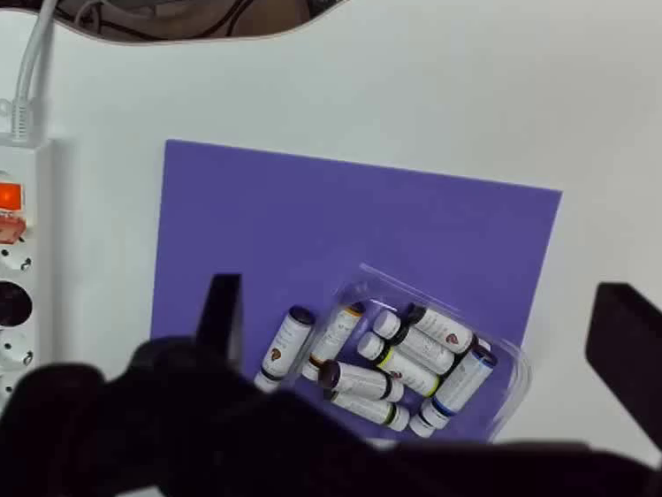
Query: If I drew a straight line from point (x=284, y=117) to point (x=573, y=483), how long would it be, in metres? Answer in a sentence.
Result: Between point (x=284, y=117) and point (x=573, y=483), the distance is 0.436 metres.
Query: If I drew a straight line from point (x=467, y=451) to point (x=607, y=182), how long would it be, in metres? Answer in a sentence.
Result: Between point (x=467, y=451) and point (x=607, y=182), the distance is 0.501 metres.
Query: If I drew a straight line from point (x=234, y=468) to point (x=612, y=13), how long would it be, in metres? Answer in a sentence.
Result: Between point (x=234, y=468) and point (x=612, y=13), the distance is 0.507 metres.
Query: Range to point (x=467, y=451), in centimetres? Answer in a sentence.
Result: The camera sees point (x=467, y=451) at a depth of 9.8 centimetres.
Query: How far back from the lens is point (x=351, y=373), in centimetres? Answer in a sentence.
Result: Point (x=351, y=373) lies at roughly 54.7 centimetres from the camera.
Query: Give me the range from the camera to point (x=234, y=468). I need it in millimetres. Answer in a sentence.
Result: Point (x=234, y=468) lies at roughly 95 millimetres from the camera.
